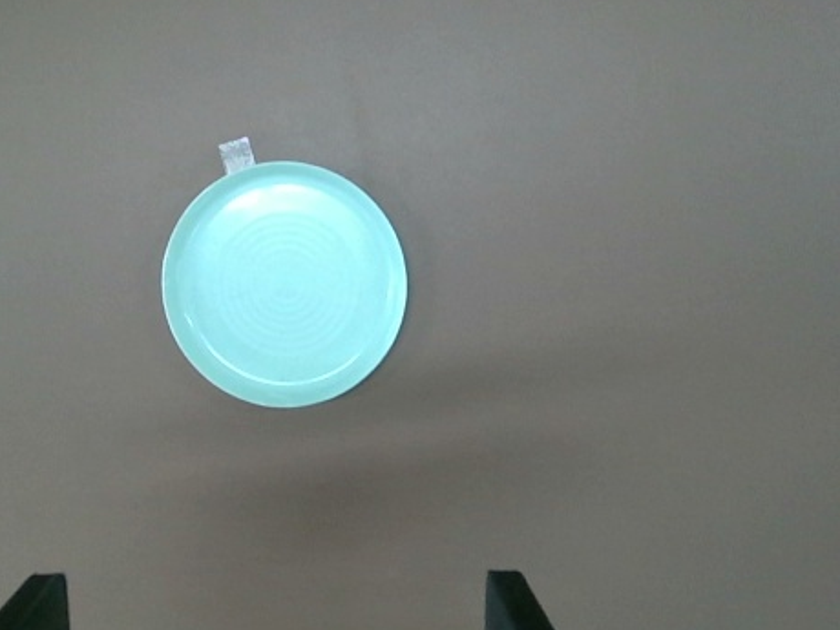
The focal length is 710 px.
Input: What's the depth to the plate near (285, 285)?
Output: around 54.1 centimetres
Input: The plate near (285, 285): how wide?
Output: around 18.5 centimetres
